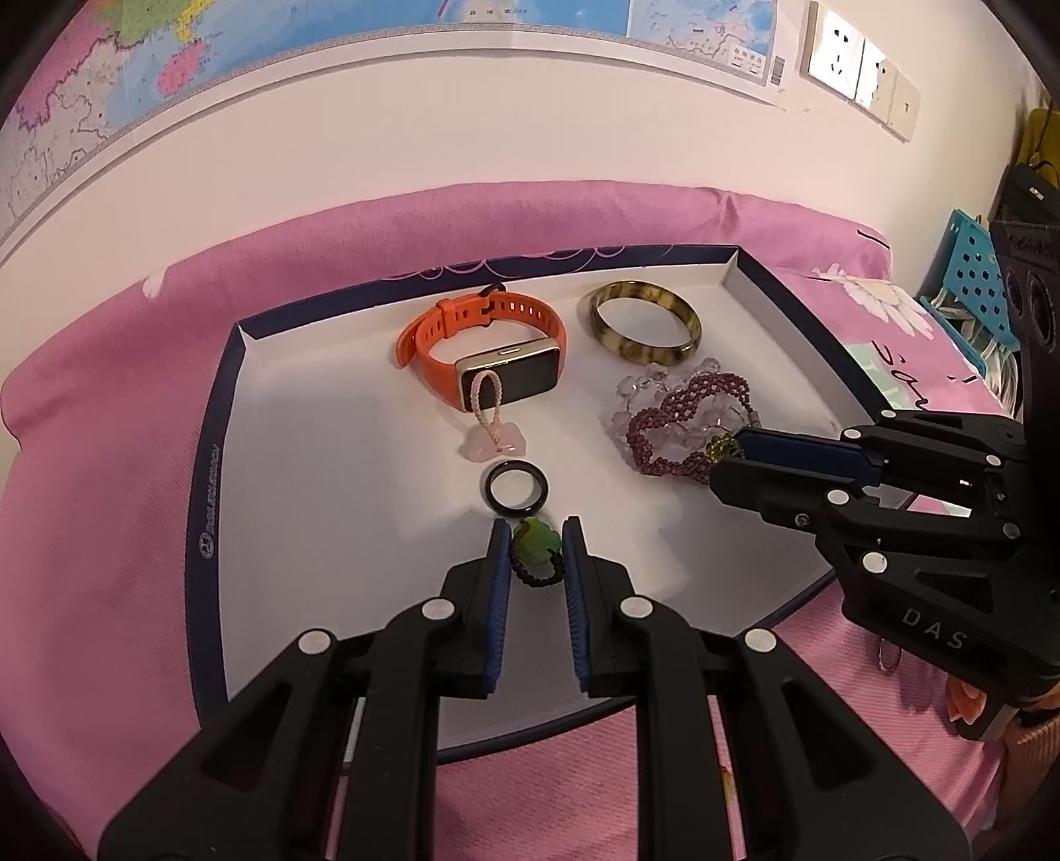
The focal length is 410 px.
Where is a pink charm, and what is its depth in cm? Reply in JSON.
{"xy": [480, 446], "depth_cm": 15.2}
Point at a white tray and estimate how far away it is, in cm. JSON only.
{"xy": [348, 506], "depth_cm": 13.4}
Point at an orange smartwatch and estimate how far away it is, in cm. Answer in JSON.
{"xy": [528, 369], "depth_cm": 15.8}
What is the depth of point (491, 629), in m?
0.08
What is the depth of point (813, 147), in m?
0.25
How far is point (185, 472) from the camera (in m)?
0.14
